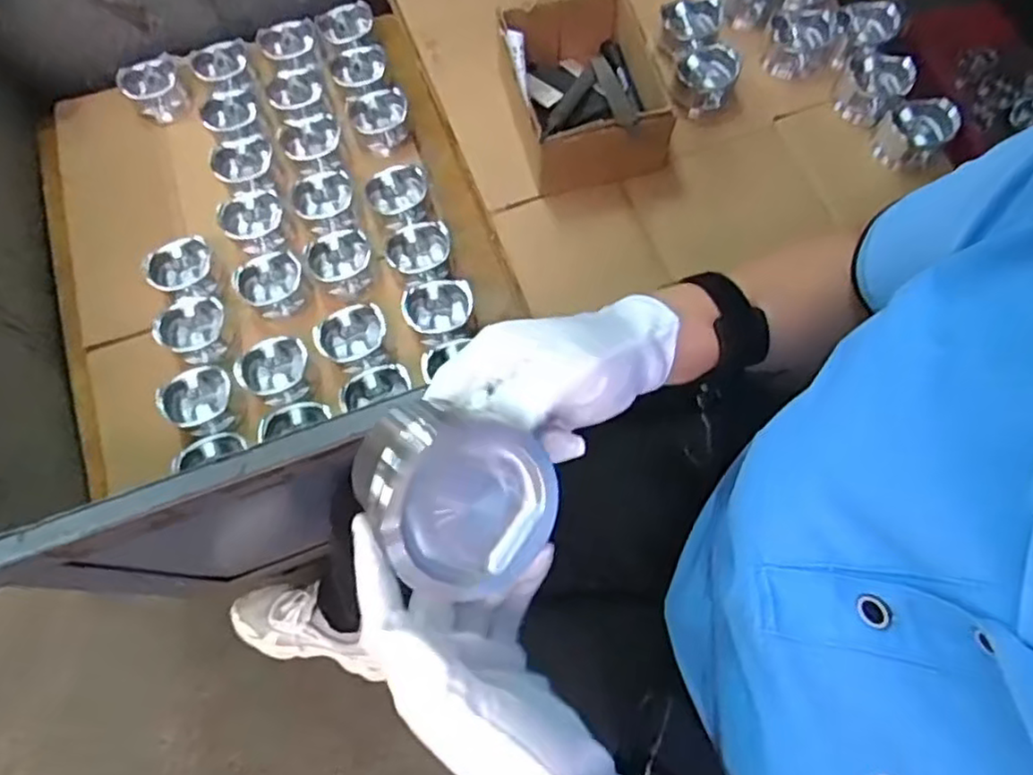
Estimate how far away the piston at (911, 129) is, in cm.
76.7
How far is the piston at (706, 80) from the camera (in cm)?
79.7
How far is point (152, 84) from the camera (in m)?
0.876
